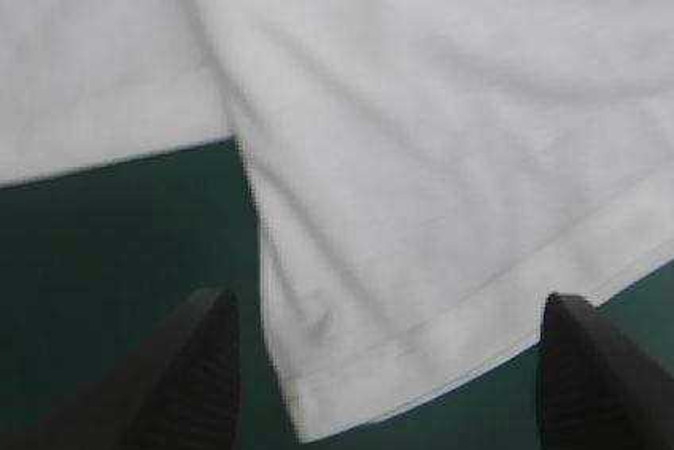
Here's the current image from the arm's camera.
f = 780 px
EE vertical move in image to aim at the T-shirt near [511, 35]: up
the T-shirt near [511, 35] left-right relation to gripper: right
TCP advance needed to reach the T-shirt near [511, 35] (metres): 0.165
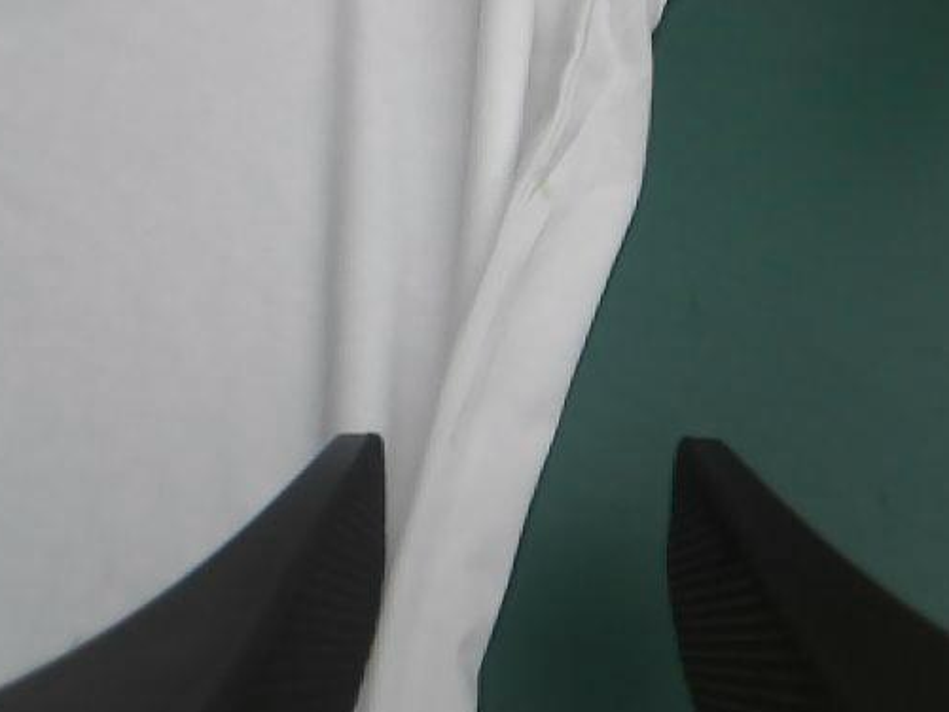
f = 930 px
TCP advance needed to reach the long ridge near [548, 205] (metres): 0.185
